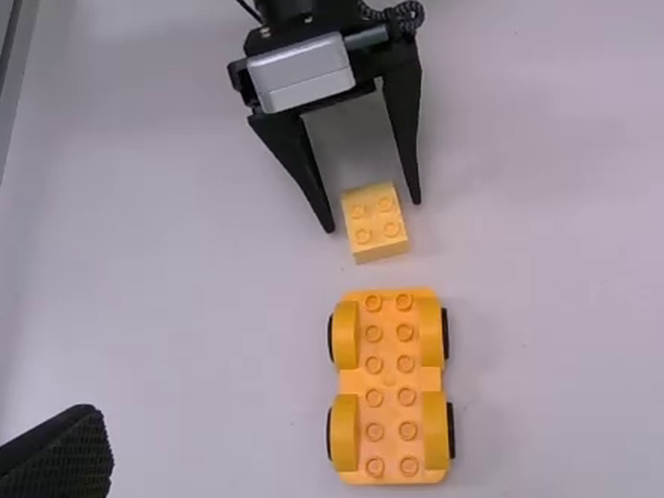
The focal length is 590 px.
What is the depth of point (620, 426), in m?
0.29
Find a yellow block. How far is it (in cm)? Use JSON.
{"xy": [373, 212], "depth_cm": 33.3}
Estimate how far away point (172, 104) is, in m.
0.40
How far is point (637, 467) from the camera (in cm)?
28.3
